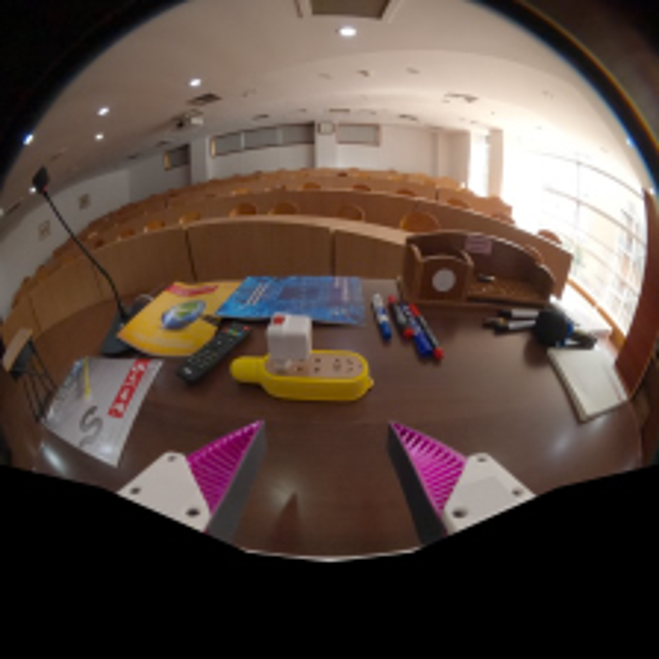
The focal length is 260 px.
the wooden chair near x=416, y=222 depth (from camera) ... 2232 millimeters
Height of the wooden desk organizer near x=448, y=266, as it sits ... 128 millimeters
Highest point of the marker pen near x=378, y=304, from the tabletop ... 17 millimeters
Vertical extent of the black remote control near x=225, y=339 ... 23 millimeters
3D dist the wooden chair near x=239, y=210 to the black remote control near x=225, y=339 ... 2960 millimeters
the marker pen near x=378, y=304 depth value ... 481 millimeters
